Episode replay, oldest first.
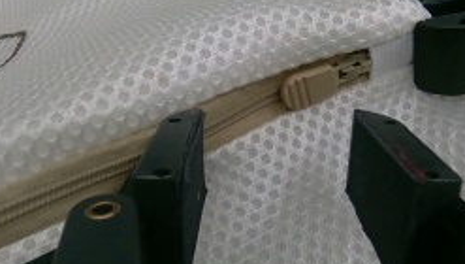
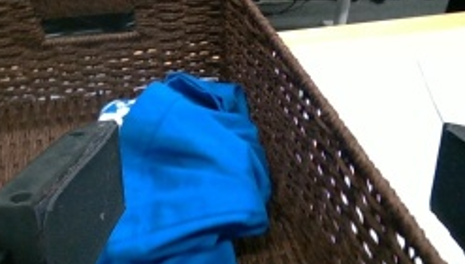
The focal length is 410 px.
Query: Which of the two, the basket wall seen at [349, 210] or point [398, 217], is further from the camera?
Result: the basket wall seen at [349, 210]
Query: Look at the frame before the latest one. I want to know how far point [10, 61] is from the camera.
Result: about 17.5 centimeters
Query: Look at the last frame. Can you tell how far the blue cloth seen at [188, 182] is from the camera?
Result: about 21.7 centimeters
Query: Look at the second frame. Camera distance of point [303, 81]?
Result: about 23.0 centimeters
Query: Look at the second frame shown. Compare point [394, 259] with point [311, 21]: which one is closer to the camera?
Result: point [394, 259]
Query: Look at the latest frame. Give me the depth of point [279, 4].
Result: about 222.4 centimeters
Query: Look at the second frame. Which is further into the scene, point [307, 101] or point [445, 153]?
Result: point [307, 101]
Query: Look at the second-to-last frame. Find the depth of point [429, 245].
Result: about 7.3 centimeters
